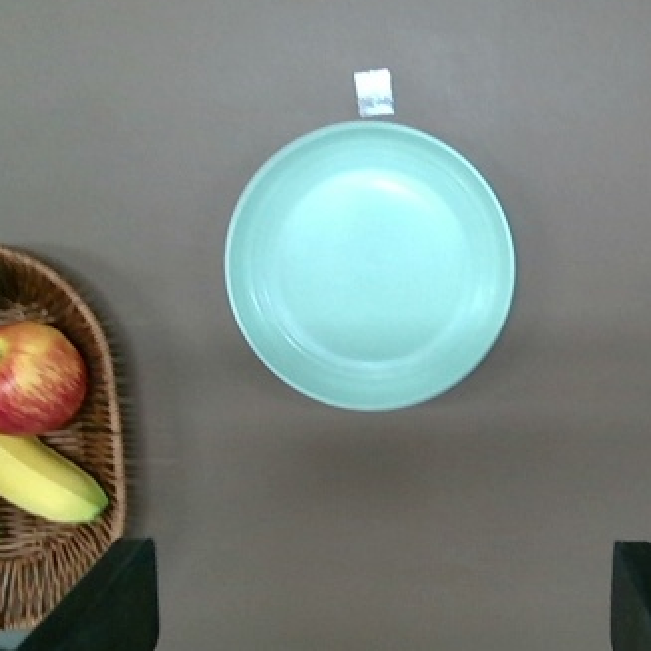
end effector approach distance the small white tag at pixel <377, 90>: 38.0 cm
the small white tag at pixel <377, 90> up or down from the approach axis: up
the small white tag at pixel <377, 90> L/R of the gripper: left
